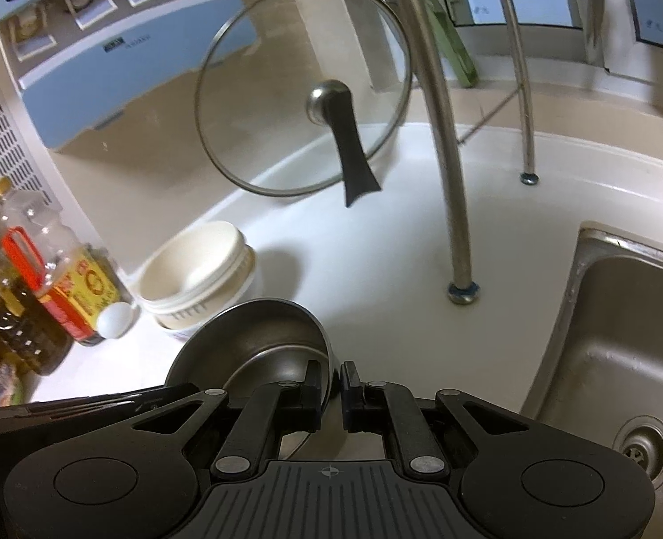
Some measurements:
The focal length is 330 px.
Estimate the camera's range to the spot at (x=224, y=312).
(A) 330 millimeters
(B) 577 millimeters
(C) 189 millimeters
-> (C)
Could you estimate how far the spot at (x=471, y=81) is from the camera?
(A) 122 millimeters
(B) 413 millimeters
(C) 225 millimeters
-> (B)
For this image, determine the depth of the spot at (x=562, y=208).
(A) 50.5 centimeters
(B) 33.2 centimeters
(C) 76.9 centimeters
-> (B)
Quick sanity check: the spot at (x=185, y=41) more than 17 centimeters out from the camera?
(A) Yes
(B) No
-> (A)
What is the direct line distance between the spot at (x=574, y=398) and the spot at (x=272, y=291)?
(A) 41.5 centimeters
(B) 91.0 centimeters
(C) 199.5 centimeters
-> (A)
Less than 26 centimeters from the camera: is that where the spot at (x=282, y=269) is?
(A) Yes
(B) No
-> (B)
